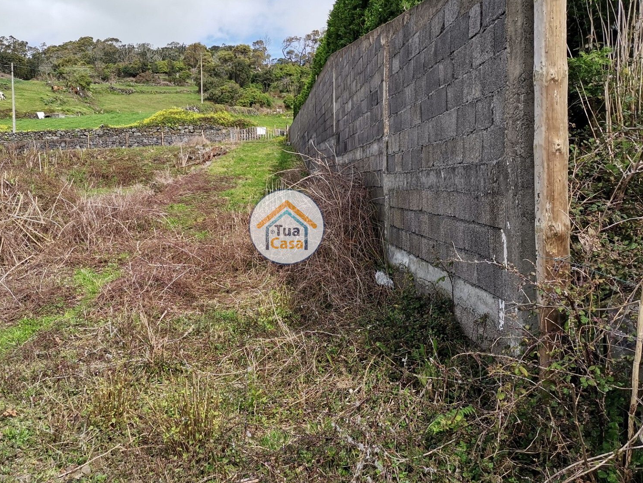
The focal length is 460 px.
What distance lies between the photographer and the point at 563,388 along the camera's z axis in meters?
1.92

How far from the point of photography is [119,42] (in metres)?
60.4

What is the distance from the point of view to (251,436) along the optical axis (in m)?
2.44

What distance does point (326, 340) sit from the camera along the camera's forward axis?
133 inches

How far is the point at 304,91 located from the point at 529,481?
1447 centimetres

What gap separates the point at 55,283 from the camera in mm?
5019

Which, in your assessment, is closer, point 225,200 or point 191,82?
point 225,200

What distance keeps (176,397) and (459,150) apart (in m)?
2.29

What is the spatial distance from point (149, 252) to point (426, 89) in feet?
12.7

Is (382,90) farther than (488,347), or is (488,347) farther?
(382,90)

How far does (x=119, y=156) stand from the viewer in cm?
1464

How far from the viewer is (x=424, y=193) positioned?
355 centimetres

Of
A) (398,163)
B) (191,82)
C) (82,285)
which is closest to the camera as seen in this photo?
(398,163)

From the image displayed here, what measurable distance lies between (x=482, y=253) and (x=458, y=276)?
38 cm

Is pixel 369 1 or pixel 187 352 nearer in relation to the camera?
pixel 187 352

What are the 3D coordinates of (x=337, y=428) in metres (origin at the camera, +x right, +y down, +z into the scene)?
(0.07, 0.96, 2.41)

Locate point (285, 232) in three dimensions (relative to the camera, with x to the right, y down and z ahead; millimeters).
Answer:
(-427, -107, 5338)

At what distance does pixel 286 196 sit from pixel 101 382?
9.99 feet

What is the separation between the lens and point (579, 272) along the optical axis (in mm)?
2092

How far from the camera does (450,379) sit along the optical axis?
8.30 ft

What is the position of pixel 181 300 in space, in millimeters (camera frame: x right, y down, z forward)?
(-1379, 578, 4455)

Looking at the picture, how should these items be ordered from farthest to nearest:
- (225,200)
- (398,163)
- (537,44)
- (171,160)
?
(171,160) → (225,200) → (398,163) → (537,44)

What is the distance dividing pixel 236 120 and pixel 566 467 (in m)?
27.9
